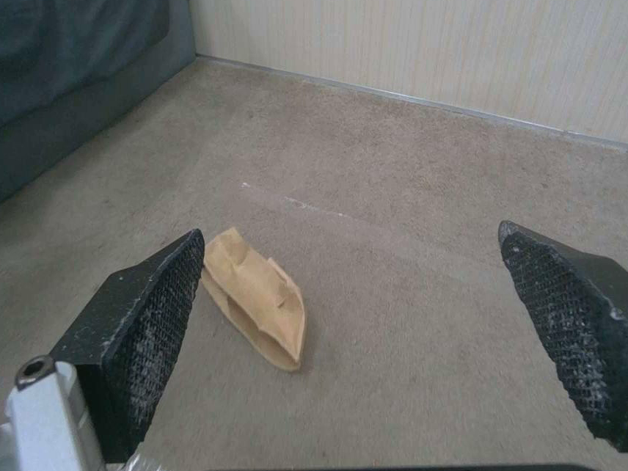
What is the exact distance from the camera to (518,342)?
1.626 feet

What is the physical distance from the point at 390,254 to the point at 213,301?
291 millimetres

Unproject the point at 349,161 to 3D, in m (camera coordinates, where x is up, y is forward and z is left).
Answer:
(0.118, 0.758, -0.076)

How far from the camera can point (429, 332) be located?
507 mm

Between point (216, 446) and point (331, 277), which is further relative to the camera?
point (331, 277)

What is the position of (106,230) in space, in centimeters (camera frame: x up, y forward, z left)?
(0.6, 63.5, 37.0)

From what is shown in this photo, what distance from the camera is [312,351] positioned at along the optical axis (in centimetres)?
49.0

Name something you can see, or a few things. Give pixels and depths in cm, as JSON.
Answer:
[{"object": "brown paper bag", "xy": [256, 298], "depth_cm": 47.5}, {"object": "carpet", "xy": [423, 186], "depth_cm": 70.7}]

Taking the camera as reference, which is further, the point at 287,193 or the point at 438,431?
the point at 287,193

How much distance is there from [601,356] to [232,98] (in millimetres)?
937

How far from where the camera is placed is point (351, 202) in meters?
0.68

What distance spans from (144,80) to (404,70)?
26.07 inches

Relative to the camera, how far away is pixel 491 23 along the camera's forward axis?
30.06 inches

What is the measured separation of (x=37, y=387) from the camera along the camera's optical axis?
0.224ft

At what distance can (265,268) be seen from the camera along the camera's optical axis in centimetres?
50.7

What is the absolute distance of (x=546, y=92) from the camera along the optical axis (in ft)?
2.62

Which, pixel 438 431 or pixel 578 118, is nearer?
pixel 438 431

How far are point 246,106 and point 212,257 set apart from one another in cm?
47.3
